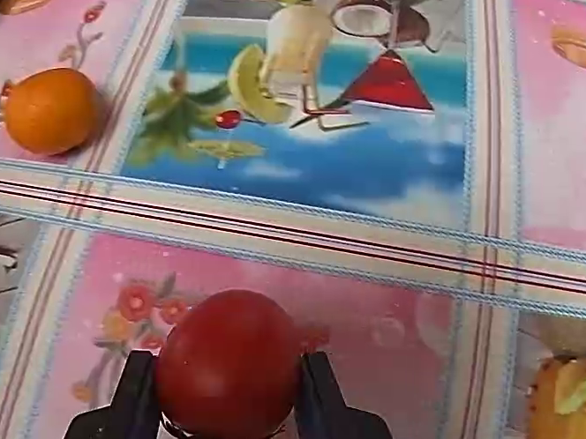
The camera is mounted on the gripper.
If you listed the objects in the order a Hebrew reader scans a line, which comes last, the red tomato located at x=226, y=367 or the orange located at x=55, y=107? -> The orange
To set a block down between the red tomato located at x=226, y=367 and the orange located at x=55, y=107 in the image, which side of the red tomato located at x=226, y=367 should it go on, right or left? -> Left
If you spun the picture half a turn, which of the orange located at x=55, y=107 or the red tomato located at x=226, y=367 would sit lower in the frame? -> The orange
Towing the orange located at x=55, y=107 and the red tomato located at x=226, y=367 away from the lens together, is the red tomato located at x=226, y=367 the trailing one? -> Yes
